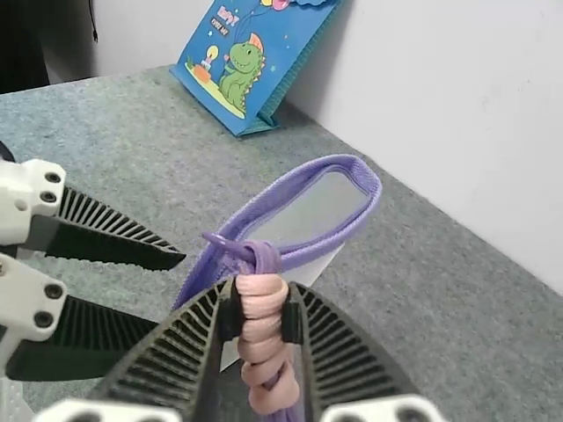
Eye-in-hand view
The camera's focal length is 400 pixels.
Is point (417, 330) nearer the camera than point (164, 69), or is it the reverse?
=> point (417, 330)
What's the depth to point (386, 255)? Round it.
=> approximately 0.47 m
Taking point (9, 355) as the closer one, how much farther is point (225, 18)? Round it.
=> approximately 0.48 m
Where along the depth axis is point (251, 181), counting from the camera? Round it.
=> approximately 0.52 m
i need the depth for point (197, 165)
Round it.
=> approximately 0.53 m
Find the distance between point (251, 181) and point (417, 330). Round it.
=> approximately 0.27 m
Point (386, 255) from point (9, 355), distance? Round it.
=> approximately 0.40 m
